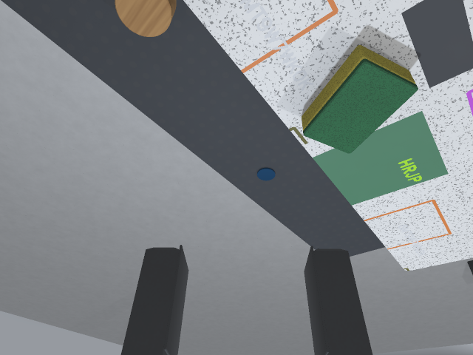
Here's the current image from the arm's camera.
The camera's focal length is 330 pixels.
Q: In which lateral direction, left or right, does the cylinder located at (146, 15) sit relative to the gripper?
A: left
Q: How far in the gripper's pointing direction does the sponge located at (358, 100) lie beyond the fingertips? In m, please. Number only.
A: 0.178
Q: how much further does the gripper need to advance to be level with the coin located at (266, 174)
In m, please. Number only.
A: 0.214
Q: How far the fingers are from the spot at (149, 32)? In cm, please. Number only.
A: 20.4
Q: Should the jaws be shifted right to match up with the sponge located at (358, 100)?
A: yes
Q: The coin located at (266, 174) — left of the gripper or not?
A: no
